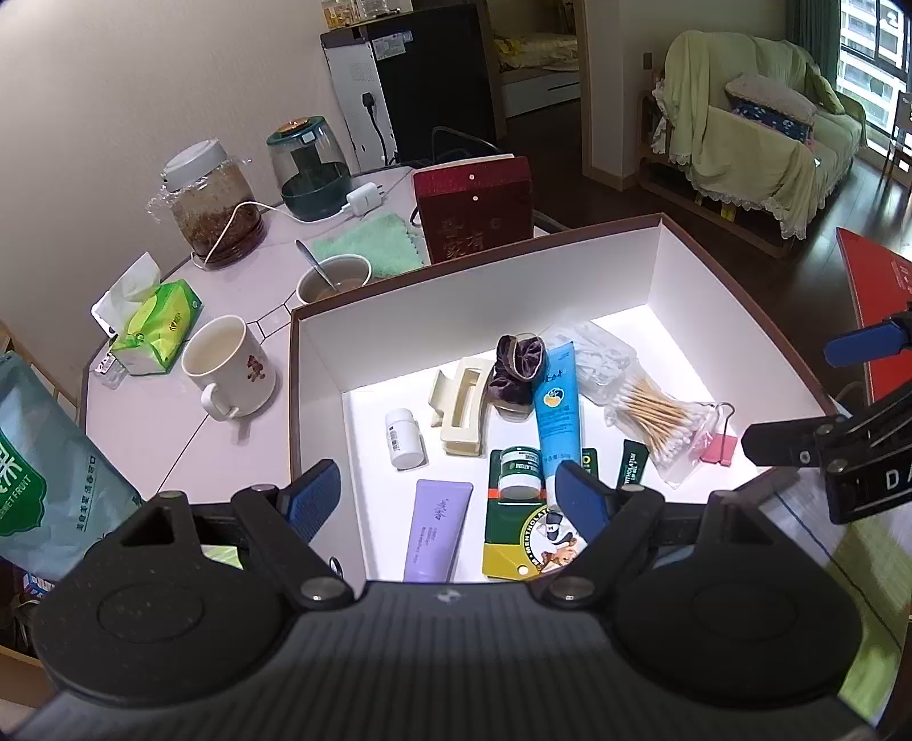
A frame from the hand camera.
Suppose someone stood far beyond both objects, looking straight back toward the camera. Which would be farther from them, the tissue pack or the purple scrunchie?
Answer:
the purple scrunchie
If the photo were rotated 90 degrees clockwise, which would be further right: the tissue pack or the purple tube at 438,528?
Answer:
the tissue pack
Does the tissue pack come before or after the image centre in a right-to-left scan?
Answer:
after
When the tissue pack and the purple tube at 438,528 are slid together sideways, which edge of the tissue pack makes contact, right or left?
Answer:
right
